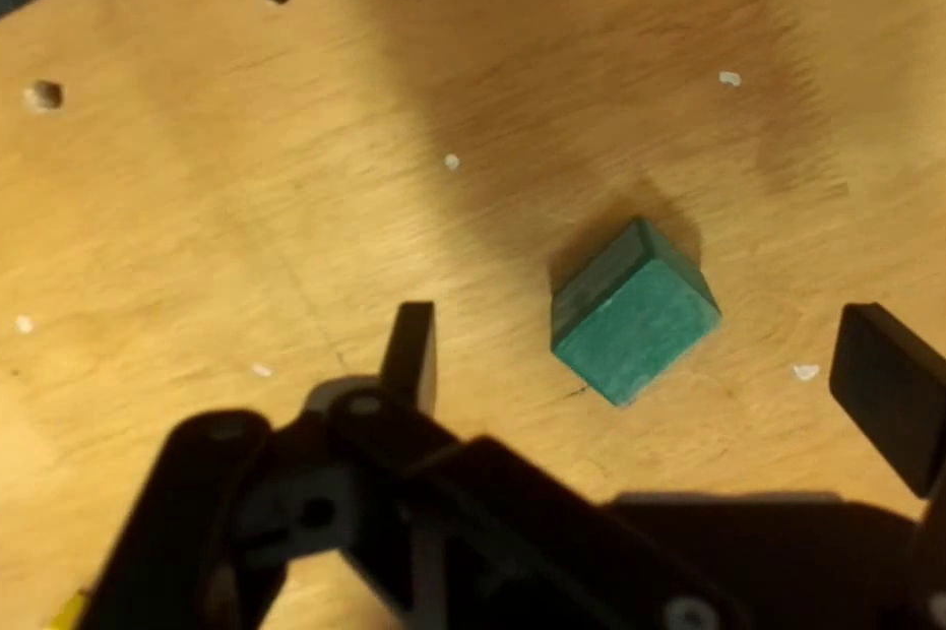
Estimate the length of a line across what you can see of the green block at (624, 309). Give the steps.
Real size ≈ 4.0 cm
Edge pixels: (584, 266), (673, 362)
Apparent size = sqrt((673 - 584)^2 + (362 - 266)^2) = 131 px
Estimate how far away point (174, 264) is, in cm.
24.6
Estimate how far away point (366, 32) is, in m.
0.215
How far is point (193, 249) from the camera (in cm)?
24.4
